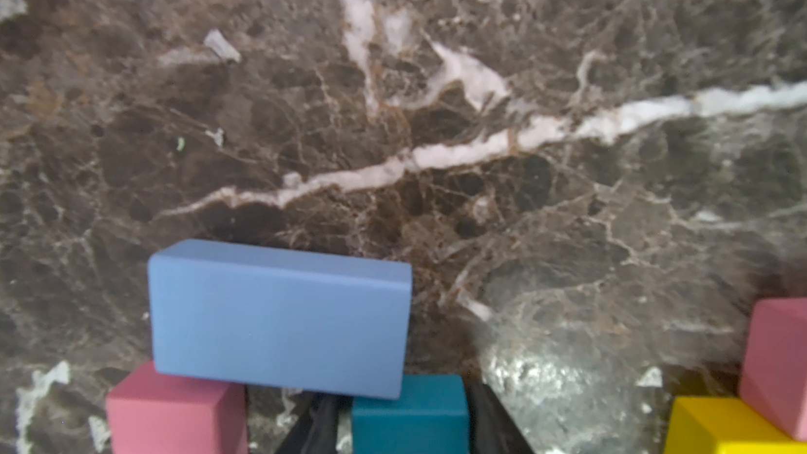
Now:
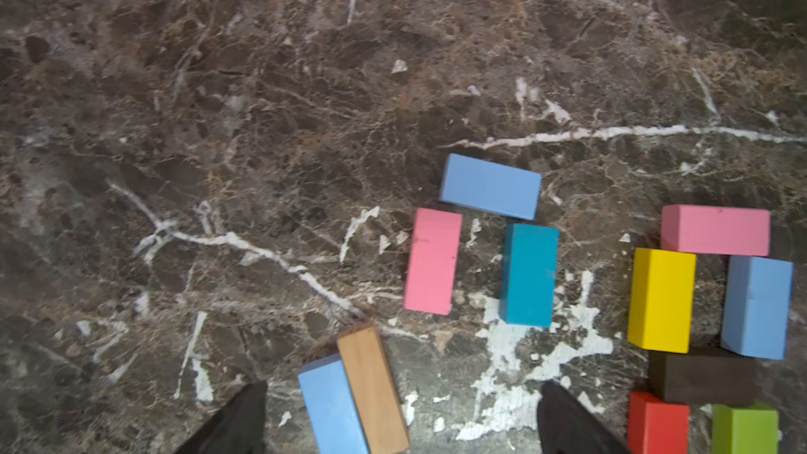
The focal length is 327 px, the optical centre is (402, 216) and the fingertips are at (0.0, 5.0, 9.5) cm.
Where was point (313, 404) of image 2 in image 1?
out of view
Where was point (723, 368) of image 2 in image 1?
out of view
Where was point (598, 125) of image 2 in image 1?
[591, 101]
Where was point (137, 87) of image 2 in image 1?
out of view
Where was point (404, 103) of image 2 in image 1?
[50, 110]
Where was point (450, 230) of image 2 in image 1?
[191, 444]
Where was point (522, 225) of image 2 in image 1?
[377, 412]
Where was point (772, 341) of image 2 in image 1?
out of view
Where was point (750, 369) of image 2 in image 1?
out of view
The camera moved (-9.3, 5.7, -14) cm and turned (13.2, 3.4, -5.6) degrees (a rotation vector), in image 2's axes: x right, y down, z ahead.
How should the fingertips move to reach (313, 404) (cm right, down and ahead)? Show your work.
Same point in image 1: out of view, so can't triangulate
Depth ≈ 20.2 cm
Right of the camera ≈ -5.5 cm
Down from the camera ≈ 10.9 cm
From the fingertips = (right, down, depth) − fingertips = (-5.5, 10.9, 20.2) − (0.0, 5.0, 9.5) = (-5.5, 5.9, 10.7) cm
Between the fingers? no
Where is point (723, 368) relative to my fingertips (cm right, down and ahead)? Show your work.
Same point in image 1: out of view, so can't triangulate
Depth ≈ 21.0 cm
Right of the camera ≈ 20.7 cm
Down from the camera ≈ 9.2 cm
From the fingertips = (right, down, depth) − fingertips = (20.7, 9.2, 21.0) − (0.0, 5.0, 9.5) = (20.7, 4.2, 11.5) cm
Between the fingers? no
